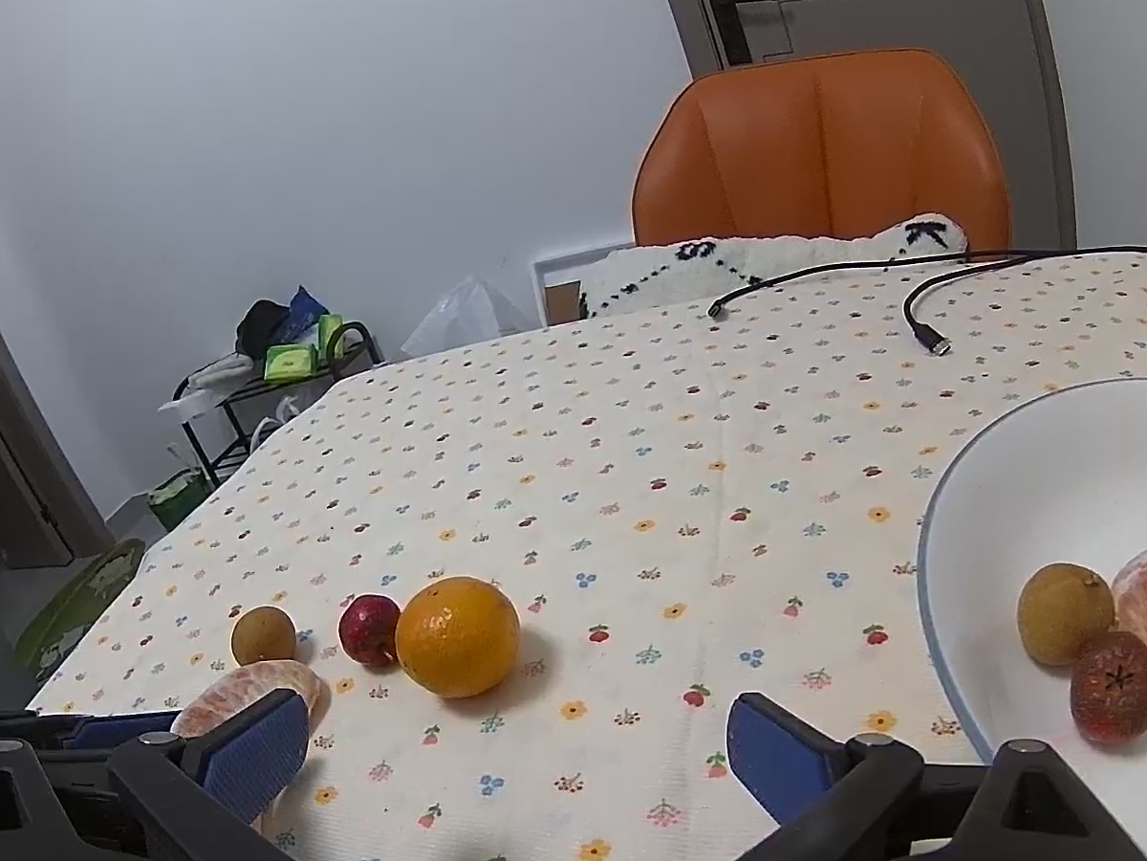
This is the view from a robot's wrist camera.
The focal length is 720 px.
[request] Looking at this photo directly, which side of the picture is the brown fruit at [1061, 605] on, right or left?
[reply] right
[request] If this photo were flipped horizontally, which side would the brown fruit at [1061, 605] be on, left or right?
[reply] left
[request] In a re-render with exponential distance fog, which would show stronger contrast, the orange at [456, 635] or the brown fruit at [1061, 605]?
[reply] the brown fruit
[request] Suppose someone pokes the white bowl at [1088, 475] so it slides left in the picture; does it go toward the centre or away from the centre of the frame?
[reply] toward the centre
